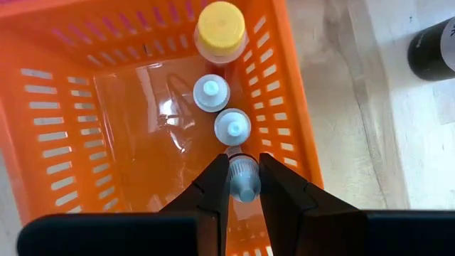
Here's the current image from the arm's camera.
Question: How wide is the tiny bottle at x=232, y=124 where the fingers would close on it (cm)?
Answer: 1.6 cm

Question: I'd like the distance from the camera to the tiny bottle at x=232, y=124.
(A) 9.9 cm
(B) 4.7 cm
(C) 20.7 cm
(D) 2.3 cm
Answer: (A) 9.9 cm

Question: I'm trying to figure out if the yellow cap or the orange basket is closer to the camera. Which?
(A) the yellow cap
(B) the orange basket
Answer: (A) the yellow cap

Question: Tell me how far into the scene the dark bottle at x=431, y=46 sits, measured from the camera.
(A) 25.6 cm
(B) 13.3 cm
(C) 6.9 cm
Answer: (B) 13.3 cm

